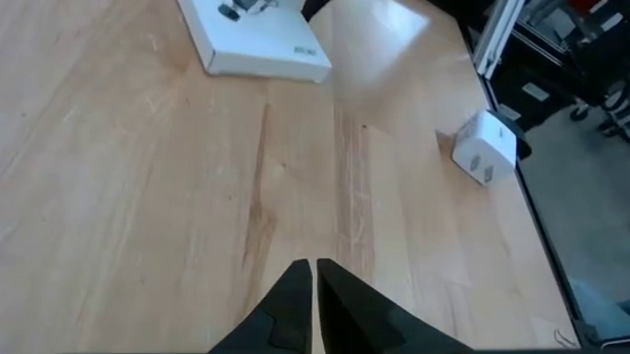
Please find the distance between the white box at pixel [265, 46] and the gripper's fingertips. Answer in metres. 0.155 m.
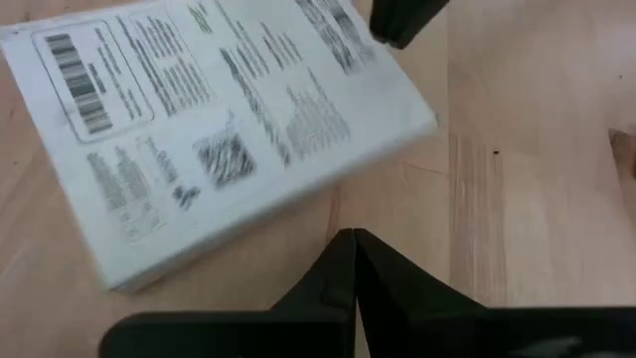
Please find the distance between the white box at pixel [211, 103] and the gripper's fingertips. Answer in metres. 0.062 m.
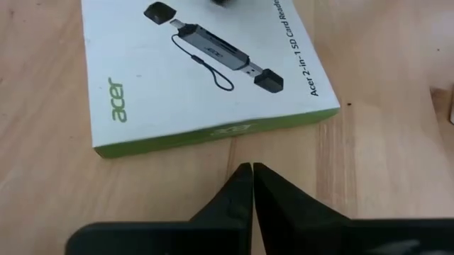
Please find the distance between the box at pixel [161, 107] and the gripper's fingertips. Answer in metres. 0.050 m.
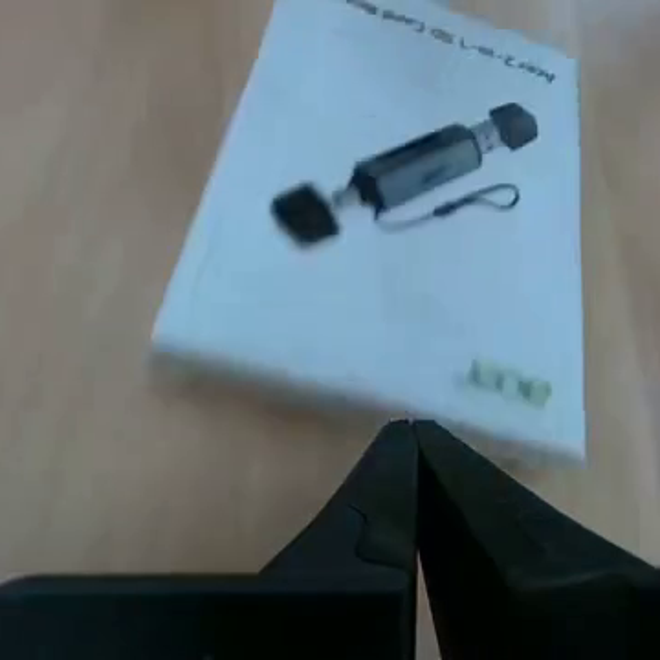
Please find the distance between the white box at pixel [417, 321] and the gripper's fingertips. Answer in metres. 0.024 m.
